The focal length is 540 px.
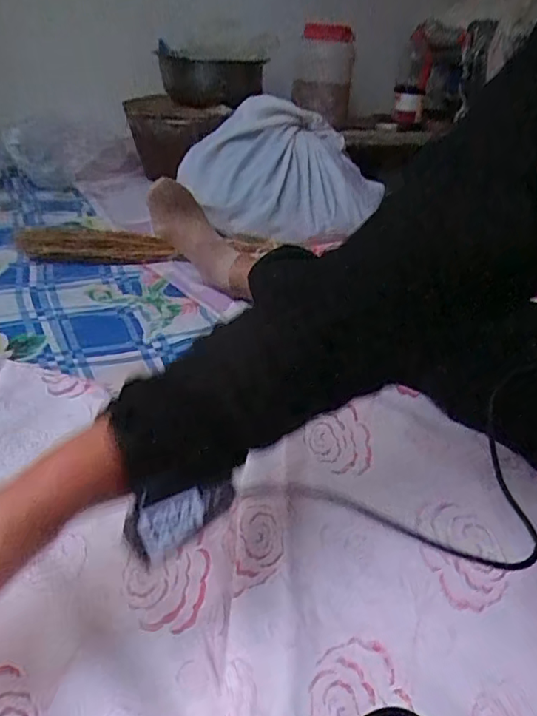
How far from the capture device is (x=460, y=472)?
0.499 metres

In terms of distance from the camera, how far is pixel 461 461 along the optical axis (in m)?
0.508

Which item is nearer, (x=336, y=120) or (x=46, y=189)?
(x=46, y=189)

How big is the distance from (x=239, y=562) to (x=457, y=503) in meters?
0.201

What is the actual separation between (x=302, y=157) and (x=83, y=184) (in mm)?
669

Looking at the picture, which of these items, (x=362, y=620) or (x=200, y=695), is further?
(x=362, y=620)

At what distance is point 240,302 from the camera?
2.601 feet

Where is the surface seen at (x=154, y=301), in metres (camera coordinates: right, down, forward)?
(-0.170, -0.084, 0.797)

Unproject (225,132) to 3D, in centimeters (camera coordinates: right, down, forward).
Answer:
(-8.1, -42.5, 101.1)

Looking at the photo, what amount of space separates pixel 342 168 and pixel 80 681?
925 millimetres

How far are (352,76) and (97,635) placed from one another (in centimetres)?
192.4

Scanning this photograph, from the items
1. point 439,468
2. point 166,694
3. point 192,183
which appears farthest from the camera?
point 192,183

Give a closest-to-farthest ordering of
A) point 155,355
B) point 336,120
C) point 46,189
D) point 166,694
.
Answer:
point 166,694 < point 155,355 < point 46,189 < point 336,120

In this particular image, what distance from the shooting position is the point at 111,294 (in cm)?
79.5

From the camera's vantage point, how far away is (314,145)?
101.2 cm

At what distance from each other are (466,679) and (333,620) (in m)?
0.092

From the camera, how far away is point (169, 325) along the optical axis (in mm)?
749

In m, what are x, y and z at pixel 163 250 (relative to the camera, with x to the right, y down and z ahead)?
(-0.181, -0.185, 0.922)

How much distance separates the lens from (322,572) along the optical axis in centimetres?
40.8

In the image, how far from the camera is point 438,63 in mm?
1902

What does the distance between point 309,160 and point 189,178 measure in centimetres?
24.2

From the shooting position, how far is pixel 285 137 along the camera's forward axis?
0.990 metres

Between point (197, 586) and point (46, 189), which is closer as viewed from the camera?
point (197, 586)
